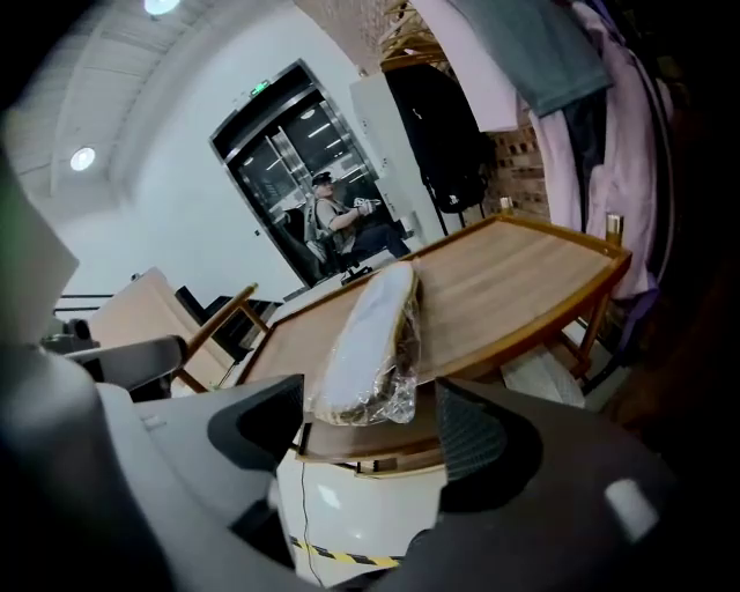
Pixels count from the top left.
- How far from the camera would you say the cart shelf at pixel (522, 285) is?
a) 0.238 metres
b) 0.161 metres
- b
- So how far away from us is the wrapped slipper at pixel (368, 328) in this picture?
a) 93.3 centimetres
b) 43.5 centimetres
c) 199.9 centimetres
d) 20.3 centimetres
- d
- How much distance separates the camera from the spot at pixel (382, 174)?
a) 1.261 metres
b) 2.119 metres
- b
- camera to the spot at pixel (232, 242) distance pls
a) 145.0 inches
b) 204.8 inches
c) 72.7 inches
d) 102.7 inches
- d
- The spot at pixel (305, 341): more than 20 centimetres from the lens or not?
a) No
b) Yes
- b
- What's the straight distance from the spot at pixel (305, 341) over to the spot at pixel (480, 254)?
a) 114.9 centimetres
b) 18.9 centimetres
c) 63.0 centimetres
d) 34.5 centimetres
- d
